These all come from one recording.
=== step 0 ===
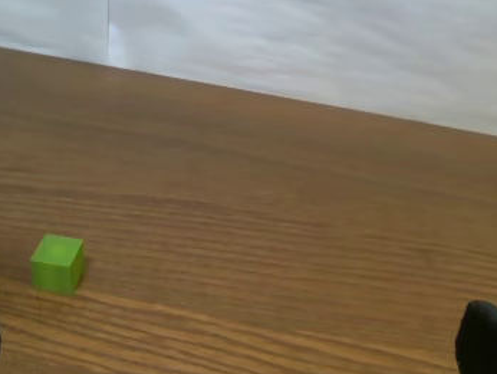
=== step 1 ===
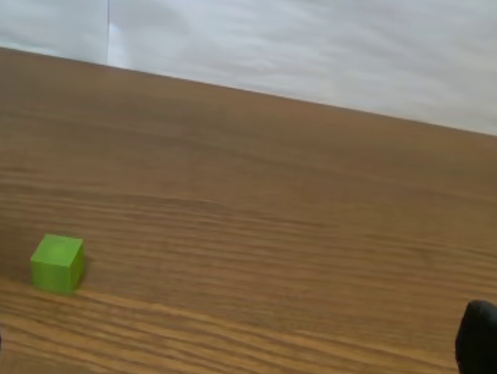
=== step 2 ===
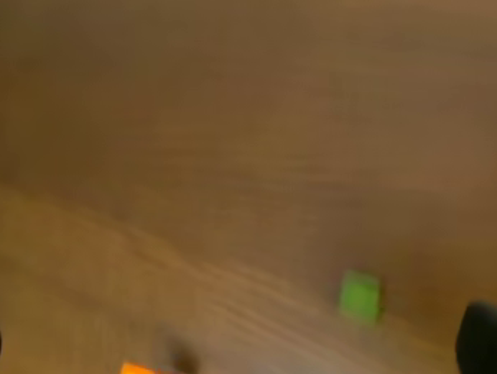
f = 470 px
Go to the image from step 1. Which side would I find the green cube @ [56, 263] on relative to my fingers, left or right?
left
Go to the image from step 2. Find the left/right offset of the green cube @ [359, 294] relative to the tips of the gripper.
right 10.2 centimeters
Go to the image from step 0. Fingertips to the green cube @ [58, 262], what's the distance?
23.3 centimeters
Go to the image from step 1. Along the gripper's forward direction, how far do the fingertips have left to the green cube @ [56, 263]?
16.6 centimeters
